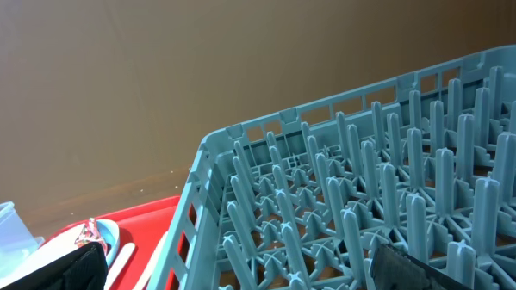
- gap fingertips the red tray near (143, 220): 440 millimeters.
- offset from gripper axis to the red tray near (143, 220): 172 millimeters to the left and 240 millimeters down.
